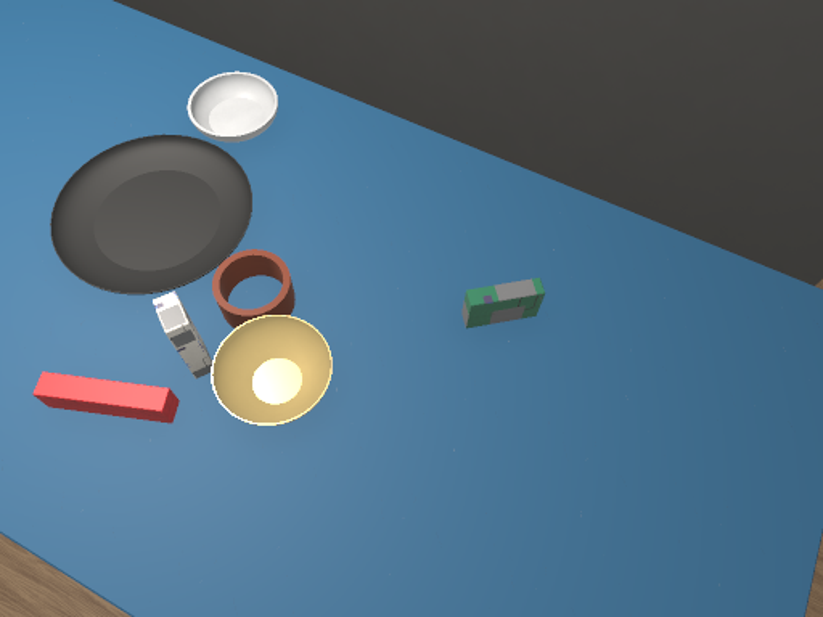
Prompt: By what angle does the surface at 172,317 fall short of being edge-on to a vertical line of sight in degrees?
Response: ~90 degrees

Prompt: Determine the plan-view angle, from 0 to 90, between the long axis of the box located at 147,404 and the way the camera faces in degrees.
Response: ~86 degrees

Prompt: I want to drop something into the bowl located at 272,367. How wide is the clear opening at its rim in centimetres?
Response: ~13cm

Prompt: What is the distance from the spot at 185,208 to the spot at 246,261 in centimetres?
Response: ~15cm

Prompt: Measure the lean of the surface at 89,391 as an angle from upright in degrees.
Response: ~90 degrees

